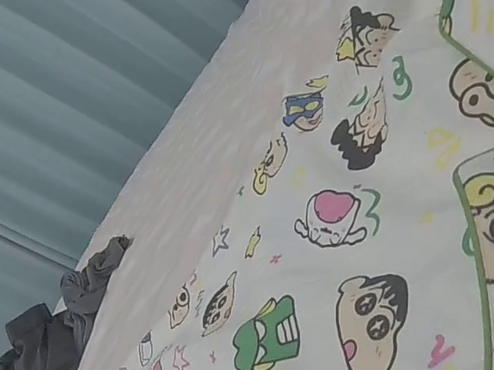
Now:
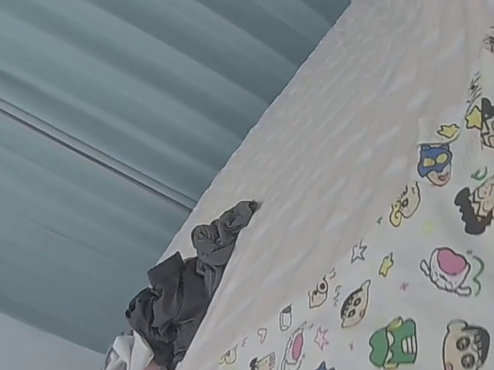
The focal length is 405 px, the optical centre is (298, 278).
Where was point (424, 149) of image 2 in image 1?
[290, 100]
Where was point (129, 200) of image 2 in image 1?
[10, 265]
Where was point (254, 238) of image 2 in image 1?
[123, 275]
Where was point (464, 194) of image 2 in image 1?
[342, 129]
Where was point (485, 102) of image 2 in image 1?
[356, 14]
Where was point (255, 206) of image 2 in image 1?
[126, 242]
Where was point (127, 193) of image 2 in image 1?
[7, 257]
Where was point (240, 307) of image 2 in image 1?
[107, 352]
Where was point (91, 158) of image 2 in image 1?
out of view
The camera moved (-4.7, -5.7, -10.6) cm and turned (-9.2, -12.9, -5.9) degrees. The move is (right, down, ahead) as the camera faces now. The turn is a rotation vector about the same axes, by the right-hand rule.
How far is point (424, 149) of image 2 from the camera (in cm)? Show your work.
In image 1: (290, 100)
Lens distortion: too large to triangulate
Estimated depth ≈ 37.6 cm
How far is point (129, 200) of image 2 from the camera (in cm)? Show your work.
In image 1: (10, 265)
Lens distortion: too large to triangulate
Estimated depth ≈ 185.6 cm
